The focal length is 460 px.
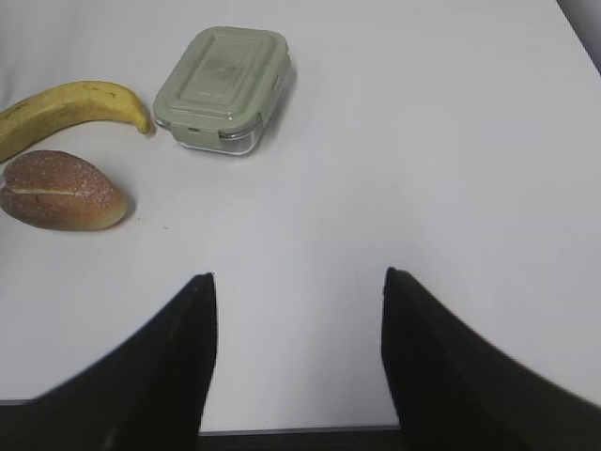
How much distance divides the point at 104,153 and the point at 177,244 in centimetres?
14.2

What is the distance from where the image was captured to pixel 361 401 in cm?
31.2

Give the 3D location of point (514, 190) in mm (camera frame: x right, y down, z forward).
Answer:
(181, -15, 396)

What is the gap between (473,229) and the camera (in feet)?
1.240

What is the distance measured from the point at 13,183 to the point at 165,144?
13.8 cm

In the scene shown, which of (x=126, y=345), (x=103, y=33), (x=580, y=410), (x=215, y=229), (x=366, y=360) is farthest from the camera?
(x=103, y=33)

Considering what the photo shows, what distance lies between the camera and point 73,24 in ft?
1.951

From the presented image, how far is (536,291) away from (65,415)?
350 mm

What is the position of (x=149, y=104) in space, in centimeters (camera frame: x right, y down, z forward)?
(-16.5, -11.1, 49.9)

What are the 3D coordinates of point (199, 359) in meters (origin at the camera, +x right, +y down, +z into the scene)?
(-0.023, 0.033, 0.102)

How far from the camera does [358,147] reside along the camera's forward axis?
0.439 metres

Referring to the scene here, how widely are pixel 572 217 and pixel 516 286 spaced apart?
0.083 meters

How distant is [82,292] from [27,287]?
0.158ft

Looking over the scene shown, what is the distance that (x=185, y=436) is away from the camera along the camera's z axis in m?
0.093

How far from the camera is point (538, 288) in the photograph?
1.133ft

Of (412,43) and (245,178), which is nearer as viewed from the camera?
(245,178)

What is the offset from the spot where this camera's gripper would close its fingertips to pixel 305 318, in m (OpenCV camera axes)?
(0.003, 0.058, 0.227)

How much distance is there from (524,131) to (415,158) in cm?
10.6

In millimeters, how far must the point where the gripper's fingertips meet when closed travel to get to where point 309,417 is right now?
220

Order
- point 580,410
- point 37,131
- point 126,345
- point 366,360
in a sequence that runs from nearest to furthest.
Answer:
point 580,410, point 126,345, point 366,360, point 37,131

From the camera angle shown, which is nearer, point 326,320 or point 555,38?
point 326,320

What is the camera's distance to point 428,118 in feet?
1.484

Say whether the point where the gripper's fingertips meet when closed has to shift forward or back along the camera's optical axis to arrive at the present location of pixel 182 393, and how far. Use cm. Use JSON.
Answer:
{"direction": "back", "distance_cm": 3.1}

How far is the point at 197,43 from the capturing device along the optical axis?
456 millimetres

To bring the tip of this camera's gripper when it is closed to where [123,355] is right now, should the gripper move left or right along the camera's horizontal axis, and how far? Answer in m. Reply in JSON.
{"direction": "left", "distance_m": 0.030}

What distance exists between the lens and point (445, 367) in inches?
3.05
